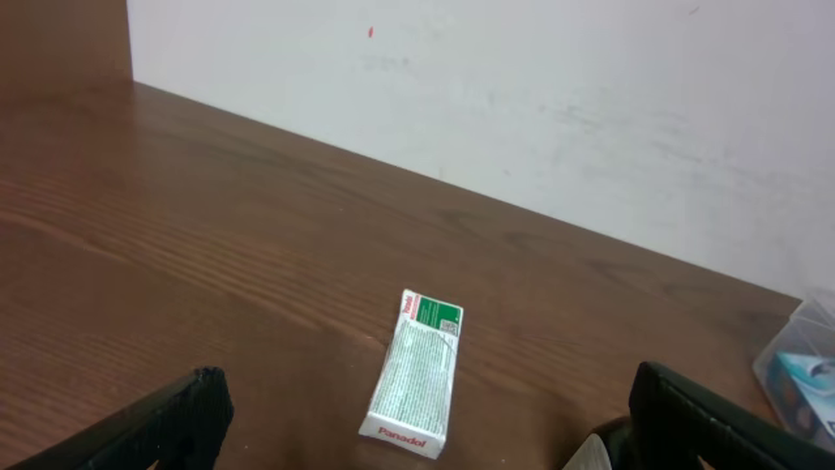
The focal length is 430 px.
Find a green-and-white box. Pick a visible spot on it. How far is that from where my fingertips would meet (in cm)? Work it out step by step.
Where the fingertips would meet: at (417, 386), depth ≈ 9.5 cm
Green-and-white box: at (407, 419), depth ≈ 25.0 cm
Forward = object depth - fingertip depth = 25.0 - 9.5 = 15.5 cm
Right of the fingertips ≈ -0.7 cm
Down from the fingertips ≈ 7.5 cm
Total distance = sqrt(forward^2 + right^2 + down^2) = sqrt(15.5^2 + (-0.7)^2 + 7.5^2) = 17.2 cm
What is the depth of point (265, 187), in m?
0.483
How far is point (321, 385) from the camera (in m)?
0.285
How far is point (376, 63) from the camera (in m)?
0.563
